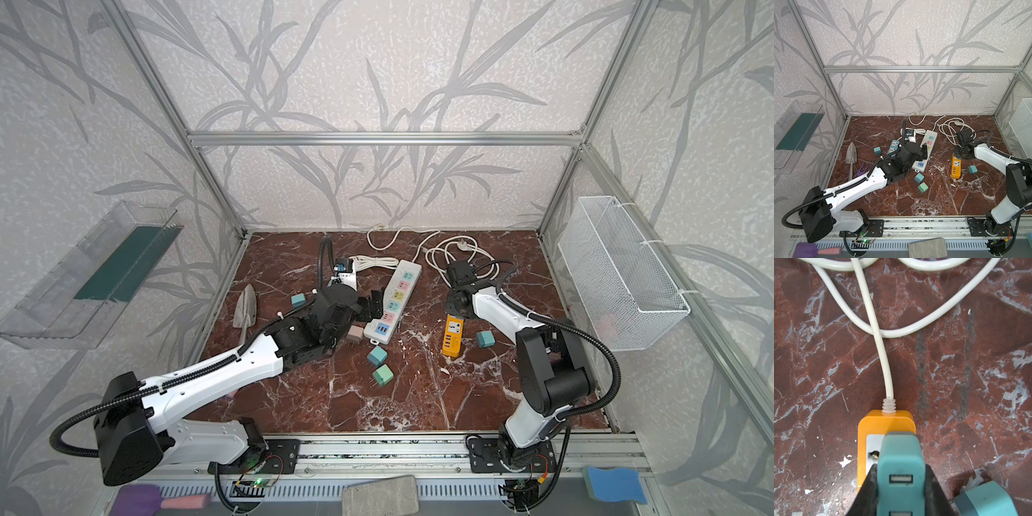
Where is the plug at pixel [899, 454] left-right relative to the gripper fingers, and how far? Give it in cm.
0.2 right
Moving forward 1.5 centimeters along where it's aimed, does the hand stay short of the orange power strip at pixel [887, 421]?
yes
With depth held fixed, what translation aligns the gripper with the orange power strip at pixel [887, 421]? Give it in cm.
0.8 left, 0.9 up
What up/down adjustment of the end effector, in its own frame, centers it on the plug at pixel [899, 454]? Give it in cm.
2.2 up
